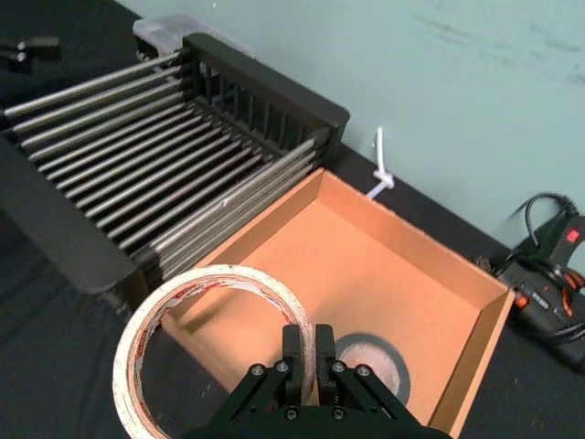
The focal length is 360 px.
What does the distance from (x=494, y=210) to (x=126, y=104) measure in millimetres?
398

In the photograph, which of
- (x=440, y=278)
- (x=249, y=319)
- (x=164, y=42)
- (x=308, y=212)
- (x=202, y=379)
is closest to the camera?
(x=202, y=379)

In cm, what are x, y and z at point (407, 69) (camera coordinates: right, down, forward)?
(11.2, -15.4, 35.5)

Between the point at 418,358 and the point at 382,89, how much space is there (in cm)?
27.1

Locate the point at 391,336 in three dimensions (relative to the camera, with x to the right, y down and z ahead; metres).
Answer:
(0.080, 0.091, 0.295)

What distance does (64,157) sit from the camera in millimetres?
345

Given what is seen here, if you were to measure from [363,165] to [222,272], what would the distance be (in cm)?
28.2

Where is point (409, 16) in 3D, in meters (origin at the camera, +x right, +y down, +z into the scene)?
(0.106, -0.191, 0.327)

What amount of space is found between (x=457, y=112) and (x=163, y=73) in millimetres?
304

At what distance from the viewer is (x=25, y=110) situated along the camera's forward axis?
297mm

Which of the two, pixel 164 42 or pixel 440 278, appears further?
pixel 164 42

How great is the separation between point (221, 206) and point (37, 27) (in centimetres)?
51.4

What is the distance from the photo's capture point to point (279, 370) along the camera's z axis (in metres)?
0.151

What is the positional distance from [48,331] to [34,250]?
8.0cm

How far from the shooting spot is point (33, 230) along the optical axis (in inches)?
8.43

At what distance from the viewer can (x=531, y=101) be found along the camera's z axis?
30.2cm

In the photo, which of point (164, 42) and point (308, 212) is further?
point (164, 42)

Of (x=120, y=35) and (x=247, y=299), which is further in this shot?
(x=120, y=35)

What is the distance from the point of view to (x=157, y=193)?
343mm

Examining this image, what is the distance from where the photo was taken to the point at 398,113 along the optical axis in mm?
386

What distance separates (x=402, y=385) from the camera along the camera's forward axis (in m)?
0.242

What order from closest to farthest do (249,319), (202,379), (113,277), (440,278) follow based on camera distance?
(113,277) < (202,379) < (249,319) < (440,278)

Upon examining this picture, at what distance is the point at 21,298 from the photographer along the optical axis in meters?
0.270
